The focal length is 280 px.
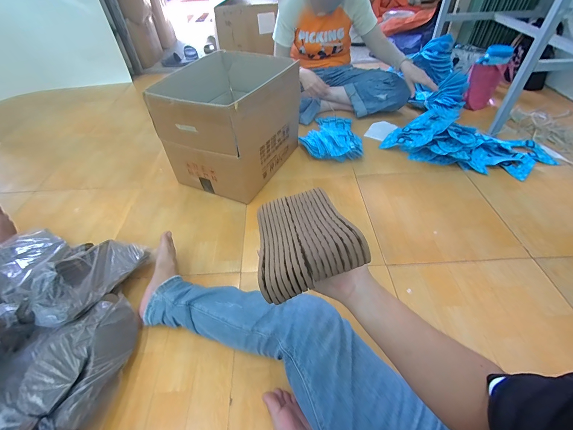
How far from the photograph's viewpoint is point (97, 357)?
0.56 metres

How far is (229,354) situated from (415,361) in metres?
0.44

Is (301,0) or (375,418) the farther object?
(301,0)

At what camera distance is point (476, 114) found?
1346mm

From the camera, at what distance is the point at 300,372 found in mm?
483

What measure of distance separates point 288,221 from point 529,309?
0.70 m

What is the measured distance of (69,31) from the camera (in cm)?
163.5

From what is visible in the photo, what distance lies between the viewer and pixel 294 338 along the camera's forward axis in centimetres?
50.3

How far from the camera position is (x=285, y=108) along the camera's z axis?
3.215 ft

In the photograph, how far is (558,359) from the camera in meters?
0.60

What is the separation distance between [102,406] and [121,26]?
2.05 m

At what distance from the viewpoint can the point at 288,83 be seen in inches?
37.68

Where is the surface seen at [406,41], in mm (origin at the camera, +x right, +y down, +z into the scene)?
(852, -1233, 2004)

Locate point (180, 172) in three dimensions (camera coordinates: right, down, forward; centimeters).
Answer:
(-37.8, -15.2, 99.9)

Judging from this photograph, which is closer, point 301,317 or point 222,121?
point 301,317

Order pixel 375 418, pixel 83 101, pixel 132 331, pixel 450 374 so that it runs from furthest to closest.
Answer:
pixel 83 101, pixel 132 331, pixel 375 418, pixel 450 374

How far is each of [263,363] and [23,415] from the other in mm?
408

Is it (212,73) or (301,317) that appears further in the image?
(212,73)

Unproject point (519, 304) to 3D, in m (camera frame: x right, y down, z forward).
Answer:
(0.568, 0.217, 0.685)

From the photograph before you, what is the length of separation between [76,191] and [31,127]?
0.72 metres

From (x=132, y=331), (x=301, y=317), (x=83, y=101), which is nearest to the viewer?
(x=301, y=317)

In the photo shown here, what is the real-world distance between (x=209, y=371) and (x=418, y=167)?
0.98 m

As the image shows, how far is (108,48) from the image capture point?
1699 mm
